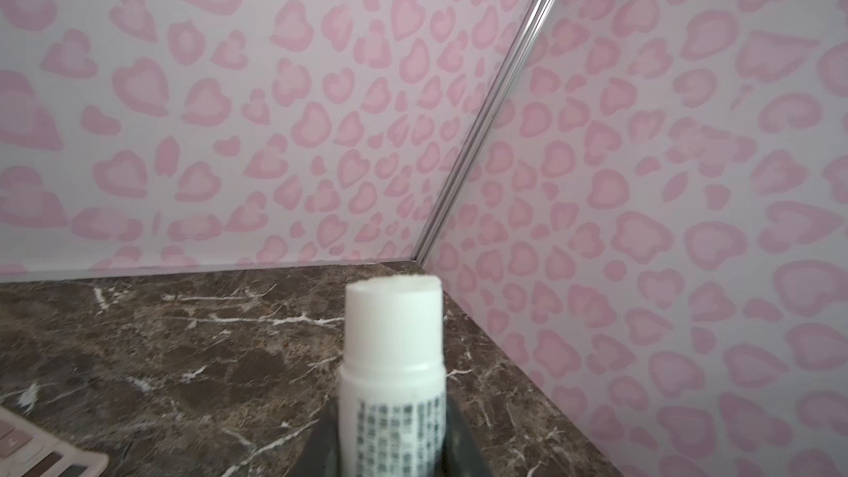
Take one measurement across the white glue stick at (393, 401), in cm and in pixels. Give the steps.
True size ≈ 2.3 cm
Edges: (338, 400), (445, 402)
Size in the image = √((445 − 338)² + (402 − 400)²) = 107 px
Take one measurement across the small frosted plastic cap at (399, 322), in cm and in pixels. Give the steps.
True size ≈ 2.2 cm
Edges: (345, 322), (442, 322)
Size in the image = 442 − 345 = 97 px
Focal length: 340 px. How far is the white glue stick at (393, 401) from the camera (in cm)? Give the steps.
Distance = focal length × true size / size in the image = 340 × 2.3 / 107 = 7.3 cm
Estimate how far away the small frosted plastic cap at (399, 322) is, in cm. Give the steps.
Distance = focal length × true size / size in the image = 340 × 2.2 / 97 = 7.7 cm
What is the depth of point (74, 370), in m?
0.347
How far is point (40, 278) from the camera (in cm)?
41.4
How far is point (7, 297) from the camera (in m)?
0.379
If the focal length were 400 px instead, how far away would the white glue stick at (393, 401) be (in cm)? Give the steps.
Distance = focal length × true size / size in the image = 400 × 2.3 / 107 = 8.6 cm
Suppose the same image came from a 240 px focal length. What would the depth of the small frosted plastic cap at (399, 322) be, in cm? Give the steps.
Distance = focal length × true size / size in the image = 240 × 2.2 / 97 = 5.4 cm
